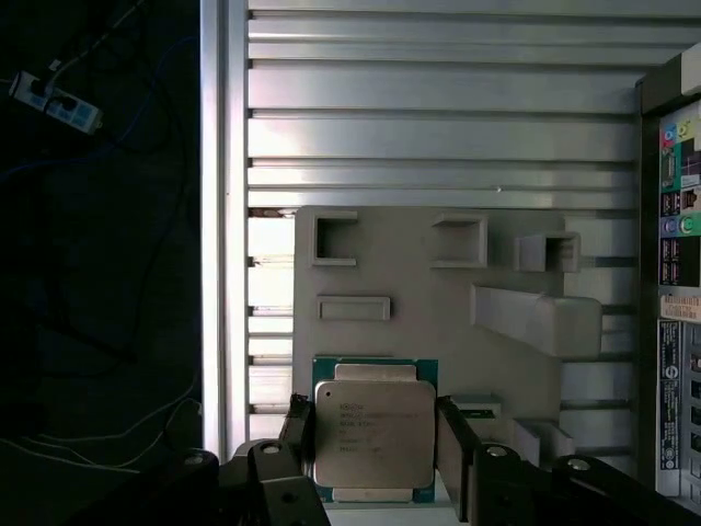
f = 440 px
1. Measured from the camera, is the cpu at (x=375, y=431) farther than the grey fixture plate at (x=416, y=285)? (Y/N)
N
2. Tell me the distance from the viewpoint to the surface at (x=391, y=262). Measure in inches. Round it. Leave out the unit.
14
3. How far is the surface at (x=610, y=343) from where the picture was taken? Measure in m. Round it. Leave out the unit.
0.36
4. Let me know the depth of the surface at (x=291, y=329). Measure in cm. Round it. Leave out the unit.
35
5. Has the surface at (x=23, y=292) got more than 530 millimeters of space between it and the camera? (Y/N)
Y
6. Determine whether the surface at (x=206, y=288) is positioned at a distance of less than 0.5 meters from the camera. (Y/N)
Y
